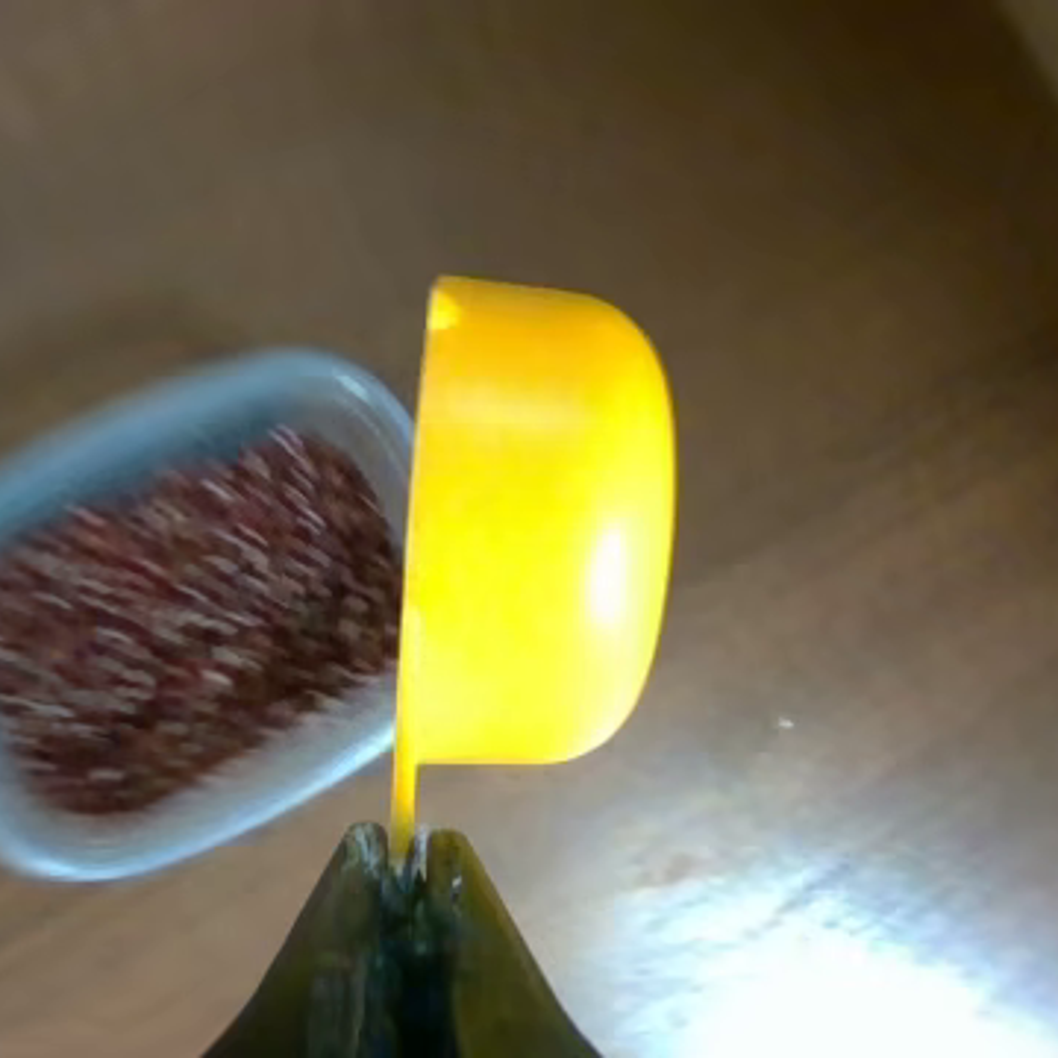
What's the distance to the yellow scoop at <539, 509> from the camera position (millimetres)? 96 millimetres
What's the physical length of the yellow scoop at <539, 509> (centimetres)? 5.2 centimetres
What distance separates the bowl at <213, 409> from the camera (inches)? 11.2 inches
